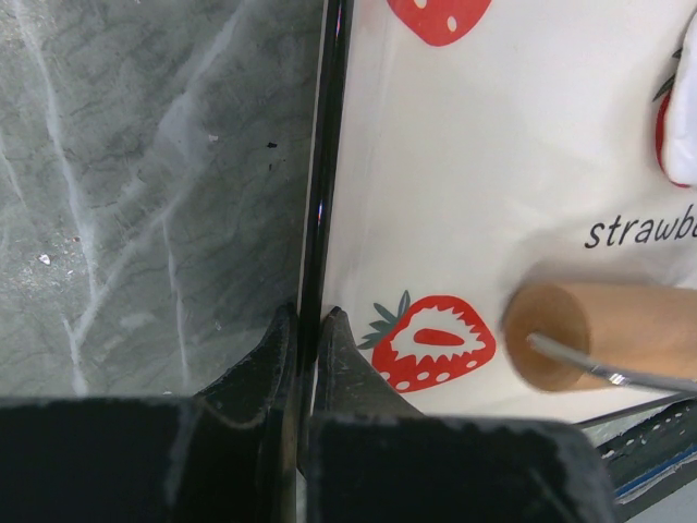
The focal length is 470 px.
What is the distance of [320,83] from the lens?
4.65 inches

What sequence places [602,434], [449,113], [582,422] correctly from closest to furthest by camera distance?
[449,113]
[582,422]
[602,434]

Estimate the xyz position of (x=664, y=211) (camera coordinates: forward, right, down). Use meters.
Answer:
(0.198, 0.132, -0.021)

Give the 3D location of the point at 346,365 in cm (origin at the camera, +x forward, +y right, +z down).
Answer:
(9.5, 0.0, 2.1)

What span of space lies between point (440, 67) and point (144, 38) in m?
0.075

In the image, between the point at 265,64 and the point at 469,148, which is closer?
the point at 265,64

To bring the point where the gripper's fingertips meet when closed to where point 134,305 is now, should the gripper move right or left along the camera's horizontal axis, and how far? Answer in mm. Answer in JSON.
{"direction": "left", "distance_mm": 51}

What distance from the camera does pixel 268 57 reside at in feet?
0.373

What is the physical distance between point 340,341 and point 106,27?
85mm

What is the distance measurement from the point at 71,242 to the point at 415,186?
0.096 meters

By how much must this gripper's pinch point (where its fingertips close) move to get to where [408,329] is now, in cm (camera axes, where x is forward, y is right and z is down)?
(2.4, 3.2, 0.7)

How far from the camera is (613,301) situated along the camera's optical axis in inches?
6.64

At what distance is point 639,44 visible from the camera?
0.495ft

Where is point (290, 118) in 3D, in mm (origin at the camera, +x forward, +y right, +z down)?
(123, -15, -37)

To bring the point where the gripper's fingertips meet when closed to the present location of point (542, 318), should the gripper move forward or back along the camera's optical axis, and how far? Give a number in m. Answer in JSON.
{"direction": "forward", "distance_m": 0.026}

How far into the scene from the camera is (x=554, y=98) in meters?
0.149

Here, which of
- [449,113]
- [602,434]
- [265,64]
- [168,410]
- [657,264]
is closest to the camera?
[168,410]

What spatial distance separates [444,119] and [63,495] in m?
0.130

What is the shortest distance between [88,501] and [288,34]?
109mm

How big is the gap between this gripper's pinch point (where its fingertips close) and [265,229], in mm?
34

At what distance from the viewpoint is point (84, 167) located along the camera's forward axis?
0.109 metres

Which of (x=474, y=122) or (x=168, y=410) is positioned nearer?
(x=168, y=410)

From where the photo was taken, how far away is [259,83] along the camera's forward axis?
11.6 cm

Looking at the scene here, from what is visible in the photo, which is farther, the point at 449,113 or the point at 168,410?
the point at 449,113

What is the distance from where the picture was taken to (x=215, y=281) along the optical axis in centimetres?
13.7

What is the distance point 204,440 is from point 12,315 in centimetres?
11.2

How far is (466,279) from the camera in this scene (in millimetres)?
173
